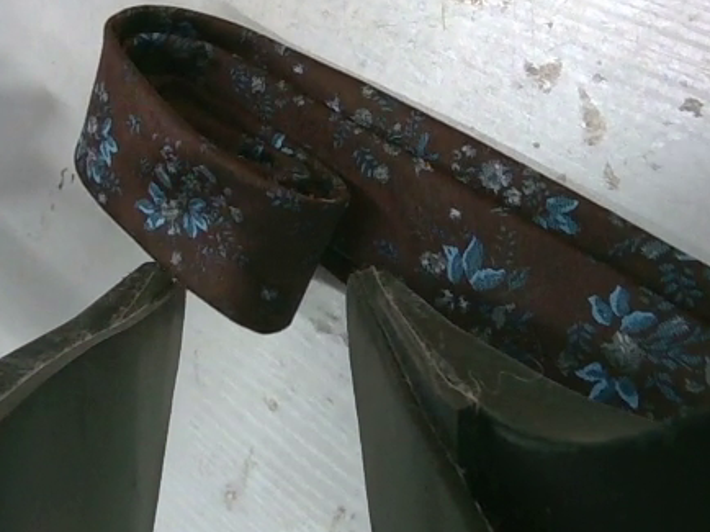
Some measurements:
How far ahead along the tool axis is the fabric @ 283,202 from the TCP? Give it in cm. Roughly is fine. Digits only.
2
